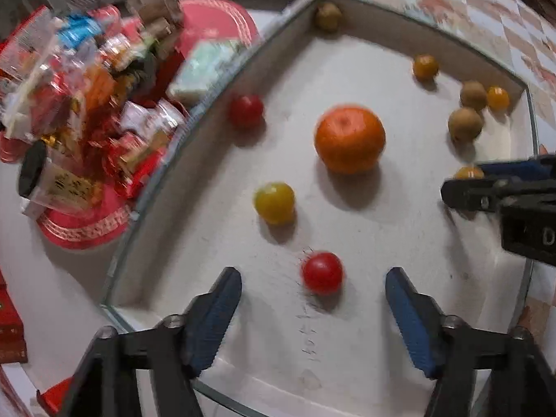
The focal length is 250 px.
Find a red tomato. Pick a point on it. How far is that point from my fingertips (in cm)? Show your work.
Where the fingertips would meet: at (312, 270), depth ≈ 13.1 cm
Red tomato: at (322, 273), depth ≈ 11.4 cm
Ahead = object depth - fingertip depth = 11.4 - 13.1 = -1.7 cm
Right of the fingertips ≈ 0.4 cm
Down from the fingertips ≈ -0.3 cm
Distance = √(ahead² + right² + down²) = √((-1.7)² + 0.4² + (-0.3)²) = 1.8 cm
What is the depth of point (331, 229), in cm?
13.8
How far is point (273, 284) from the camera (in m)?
0.129
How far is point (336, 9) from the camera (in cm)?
17.1
